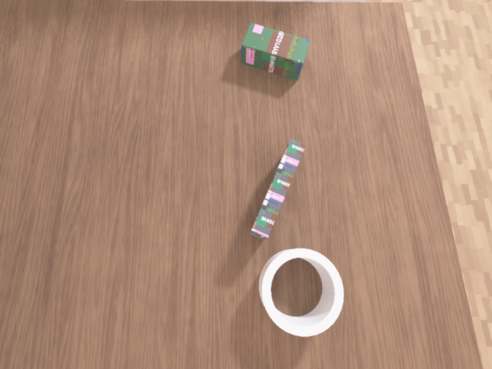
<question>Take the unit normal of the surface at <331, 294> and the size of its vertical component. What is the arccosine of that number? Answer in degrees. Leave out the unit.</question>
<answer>89</answer>
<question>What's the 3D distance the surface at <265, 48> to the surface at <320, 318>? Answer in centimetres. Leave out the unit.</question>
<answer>38.0</answer>
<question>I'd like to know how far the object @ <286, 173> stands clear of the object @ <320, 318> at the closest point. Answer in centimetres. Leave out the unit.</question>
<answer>2.5</answer>
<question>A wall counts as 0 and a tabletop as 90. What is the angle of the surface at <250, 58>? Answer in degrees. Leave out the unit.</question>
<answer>0</answer>
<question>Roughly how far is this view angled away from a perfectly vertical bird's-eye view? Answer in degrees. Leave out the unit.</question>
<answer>15</answer>
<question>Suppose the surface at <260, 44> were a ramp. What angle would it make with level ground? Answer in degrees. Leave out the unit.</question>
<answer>0</answer>
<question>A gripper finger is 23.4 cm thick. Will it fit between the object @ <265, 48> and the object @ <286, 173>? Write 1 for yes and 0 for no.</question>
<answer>0</answer>
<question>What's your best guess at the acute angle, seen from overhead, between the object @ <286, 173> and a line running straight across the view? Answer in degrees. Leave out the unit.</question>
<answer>66</answer>
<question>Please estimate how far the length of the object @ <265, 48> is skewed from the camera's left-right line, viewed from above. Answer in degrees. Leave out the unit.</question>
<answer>18</answer>
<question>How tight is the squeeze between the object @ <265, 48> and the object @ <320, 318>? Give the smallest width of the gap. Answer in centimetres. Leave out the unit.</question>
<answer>27.2</answer>
